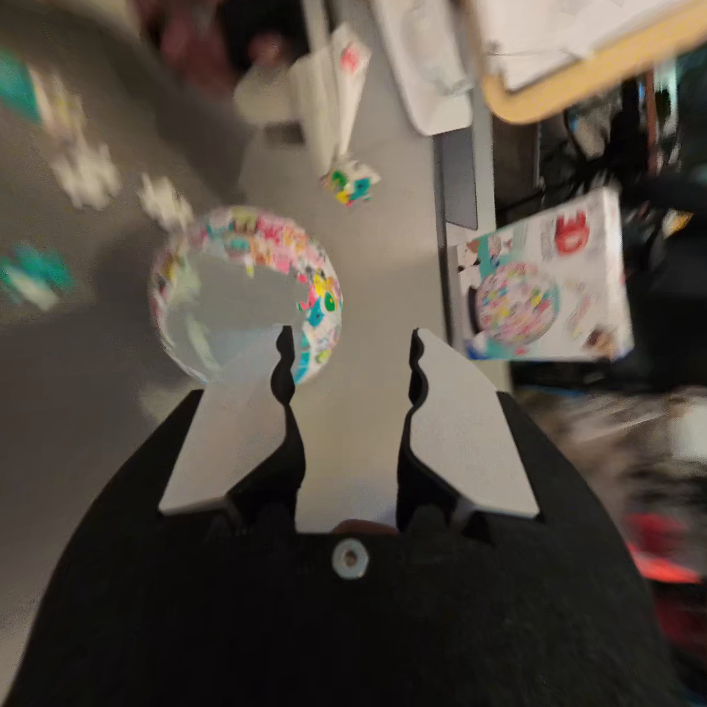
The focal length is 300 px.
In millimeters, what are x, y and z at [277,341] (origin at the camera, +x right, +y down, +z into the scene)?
(-29, -4, 112)

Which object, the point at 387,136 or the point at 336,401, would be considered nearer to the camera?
the point at 336,401

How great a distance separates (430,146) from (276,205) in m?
0.296

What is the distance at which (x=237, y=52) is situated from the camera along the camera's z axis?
170 mm

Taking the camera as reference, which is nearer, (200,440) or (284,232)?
(200,440)

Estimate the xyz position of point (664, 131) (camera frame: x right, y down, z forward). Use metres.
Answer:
(1.683, -1.202, 1.608)

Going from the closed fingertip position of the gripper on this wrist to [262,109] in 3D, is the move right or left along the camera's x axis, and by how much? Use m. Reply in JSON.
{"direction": "left", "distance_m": 0.057}

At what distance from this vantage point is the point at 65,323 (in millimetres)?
210

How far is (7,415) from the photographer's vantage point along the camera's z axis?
7.59 inches

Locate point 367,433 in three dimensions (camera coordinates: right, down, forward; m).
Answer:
(0.017, 0.099, 0.365)

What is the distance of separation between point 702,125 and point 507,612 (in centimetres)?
308.8

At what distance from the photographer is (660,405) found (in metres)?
1.692

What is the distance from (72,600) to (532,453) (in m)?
0.093

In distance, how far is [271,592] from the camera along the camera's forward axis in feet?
0.148

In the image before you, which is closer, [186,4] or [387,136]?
[186,4]

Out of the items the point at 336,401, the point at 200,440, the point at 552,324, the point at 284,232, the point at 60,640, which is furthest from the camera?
the point at 552,324

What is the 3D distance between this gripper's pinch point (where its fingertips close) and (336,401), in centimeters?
21.0

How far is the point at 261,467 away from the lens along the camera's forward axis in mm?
67

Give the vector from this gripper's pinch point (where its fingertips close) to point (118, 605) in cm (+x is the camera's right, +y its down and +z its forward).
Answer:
(-3.6, 5.0, -9.7)

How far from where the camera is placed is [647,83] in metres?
1.553

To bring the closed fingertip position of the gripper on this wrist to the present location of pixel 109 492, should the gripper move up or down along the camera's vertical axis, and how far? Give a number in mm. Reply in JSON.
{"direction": "down", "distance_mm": 39}

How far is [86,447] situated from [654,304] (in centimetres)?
160.2

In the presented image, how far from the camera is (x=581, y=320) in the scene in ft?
1.195

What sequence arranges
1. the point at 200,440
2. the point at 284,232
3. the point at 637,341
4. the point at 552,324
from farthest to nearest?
the point at 637,341
the point at 552,324
the point at 284,232
the point at 200,440

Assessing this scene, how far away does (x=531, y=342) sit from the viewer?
16.26 inches

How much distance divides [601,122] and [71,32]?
14.896 ft

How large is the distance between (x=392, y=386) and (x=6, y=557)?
35.3cm
